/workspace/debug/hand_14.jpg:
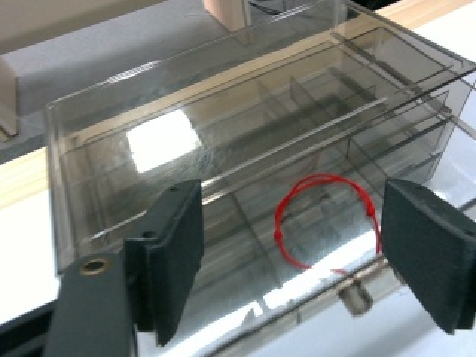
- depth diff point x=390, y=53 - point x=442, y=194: -0.03 m
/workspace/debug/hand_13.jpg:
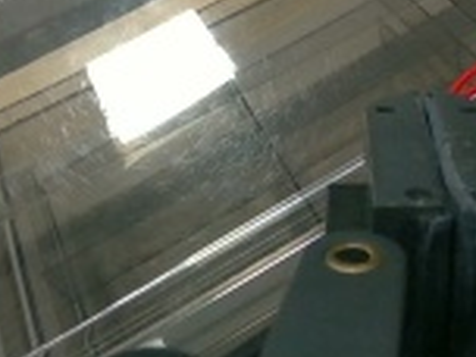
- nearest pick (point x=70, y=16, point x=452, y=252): point x=452, y=252
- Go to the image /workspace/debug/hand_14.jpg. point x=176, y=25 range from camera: 2.11 m
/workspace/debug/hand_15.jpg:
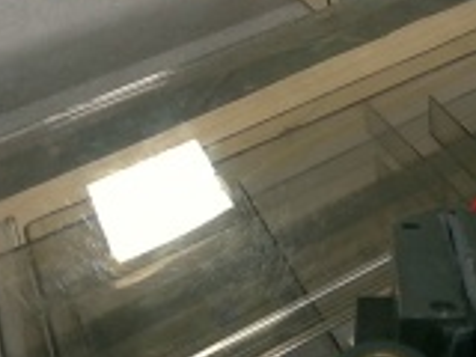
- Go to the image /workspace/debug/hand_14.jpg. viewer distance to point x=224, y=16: 1.94 m
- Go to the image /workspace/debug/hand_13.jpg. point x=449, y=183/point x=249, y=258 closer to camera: point x=449, y=183
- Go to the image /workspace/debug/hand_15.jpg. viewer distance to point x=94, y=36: 2.11 m
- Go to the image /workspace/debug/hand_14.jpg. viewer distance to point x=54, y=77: 1.92 m
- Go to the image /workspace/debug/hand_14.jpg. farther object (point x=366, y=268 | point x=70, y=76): point x=70, y=76
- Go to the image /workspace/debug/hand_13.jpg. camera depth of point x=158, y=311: 0.13 m
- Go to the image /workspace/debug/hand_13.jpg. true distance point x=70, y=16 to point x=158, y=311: 0.11 m
